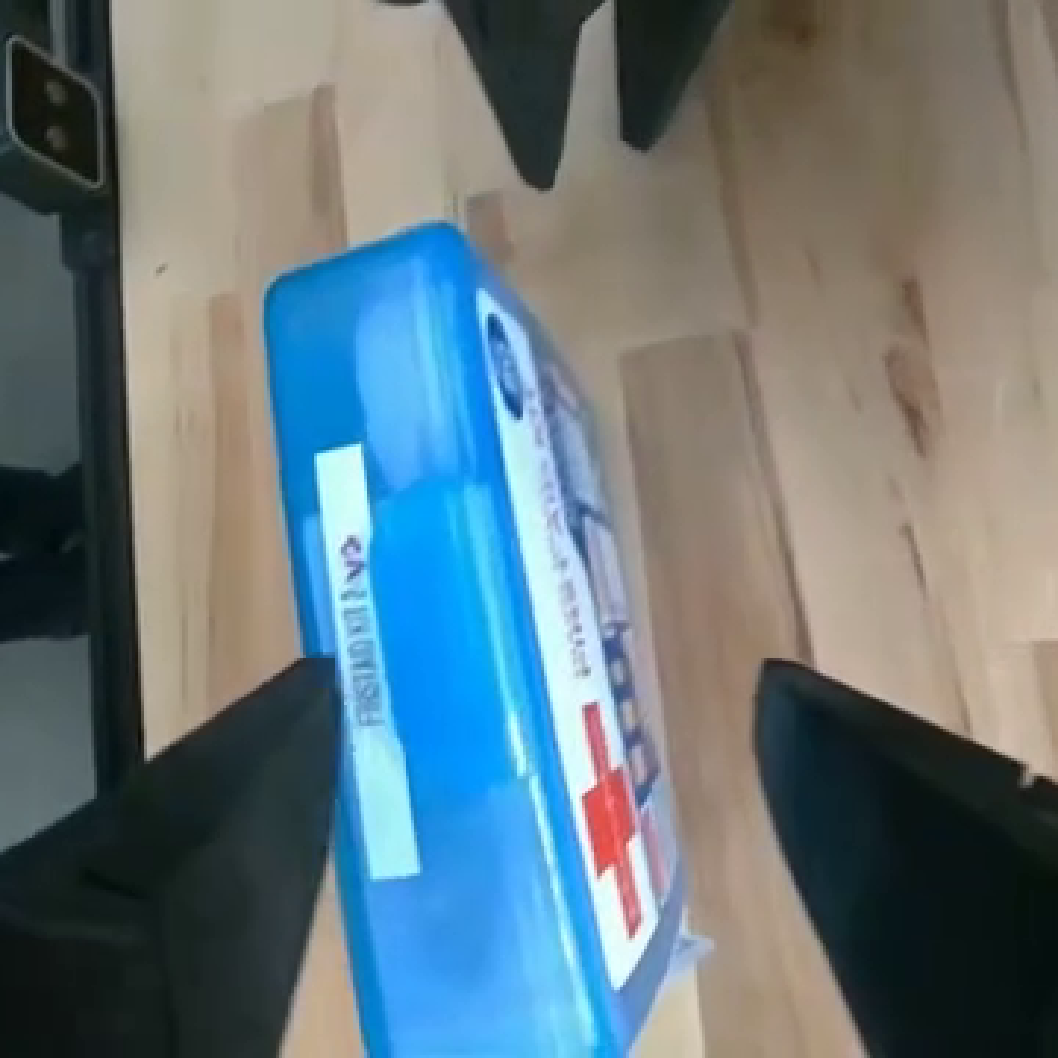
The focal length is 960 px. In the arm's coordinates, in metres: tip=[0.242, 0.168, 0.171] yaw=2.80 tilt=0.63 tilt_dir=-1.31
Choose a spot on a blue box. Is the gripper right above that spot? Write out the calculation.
Blue box: at (483, 677)
Where the gripper would land: (745, 682)
Error right in the image: about -0.027 m
Error up in the image: about 0.001 m
Image right, in the arm's axes = (cos(yaw), sin(yaw)) = (cos(2.80), sin(2.80)) = (-0.942, 0.335)
Image up, in the arm's axes = (-sin(yaw), cos(yaw)) = (-0.335, -0.942)
Move = error right * image right + error up * image up = -0.027 * (-0.942, 0.335) + 0.001 * (-0.335, -0.942) = (0.025, -0.010) m
Target = tip + move = (0.242, 0.168) + (0.025, -0.010) = (0.267, 0.158) m
Distance to move = sqrt(0.025^2 + (-0.010)^2) = 0.027 m
Lined up (within 0.02 m)? 0.027 >= 0.02, so no
